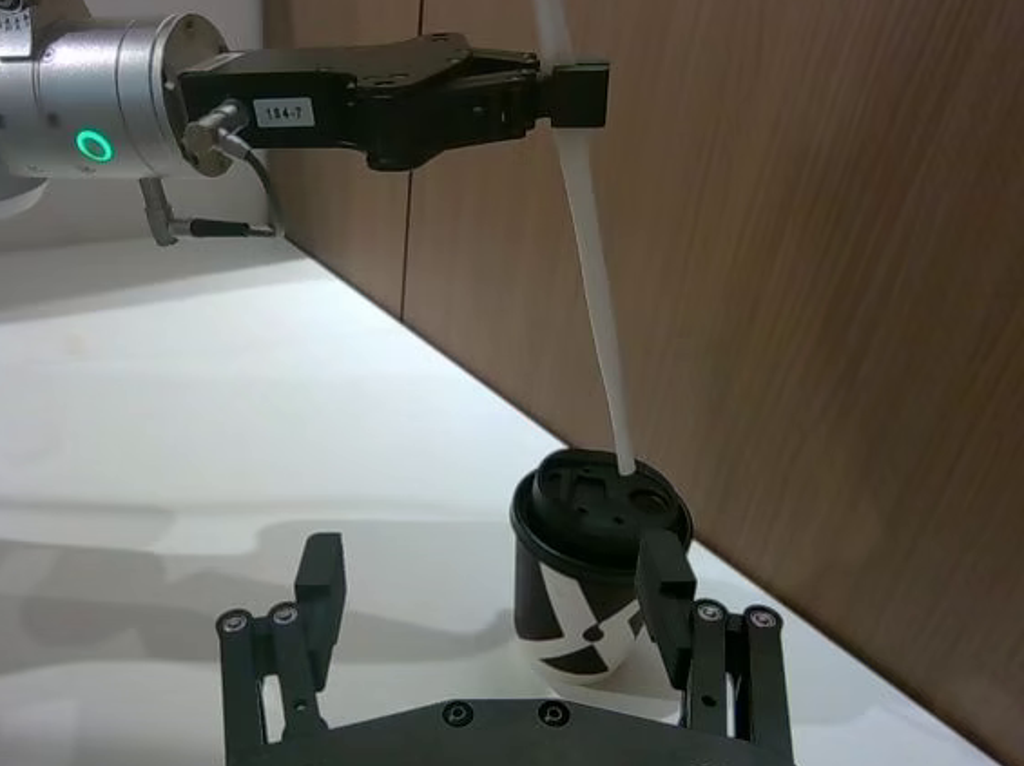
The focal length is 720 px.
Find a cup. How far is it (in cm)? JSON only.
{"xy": [579, 515], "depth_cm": 33.9}
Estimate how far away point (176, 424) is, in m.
0.568
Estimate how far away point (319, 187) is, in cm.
85.1
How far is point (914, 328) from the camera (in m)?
0.350
